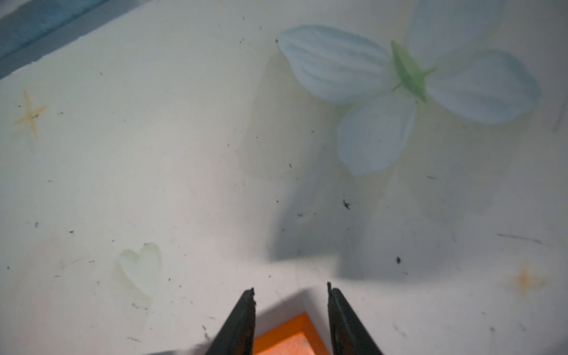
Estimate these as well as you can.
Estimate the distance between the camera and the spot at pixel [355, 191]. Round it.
10 cm.
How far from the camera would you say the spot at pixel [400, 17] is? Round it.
10 cm.
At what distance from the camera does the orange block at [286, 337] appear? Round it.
11 cm.
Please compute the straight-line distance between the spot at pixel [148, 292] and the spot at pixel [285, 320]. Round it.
9 cm.
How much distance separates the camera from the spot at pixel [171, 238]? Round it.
13 cm.
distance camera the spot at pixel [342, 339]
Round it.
7 cm.
